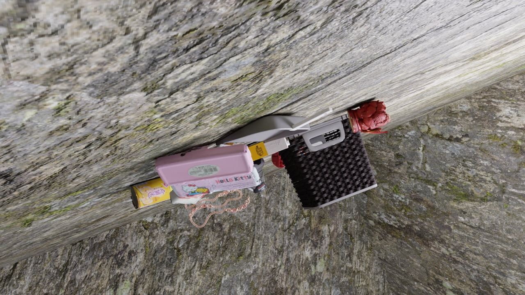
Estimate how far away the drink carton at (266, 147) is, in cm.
105.4
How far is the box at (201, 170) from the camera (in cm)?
81.3
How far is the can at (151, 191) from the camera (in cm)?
103.6
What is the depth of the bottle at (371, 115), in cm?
108.5
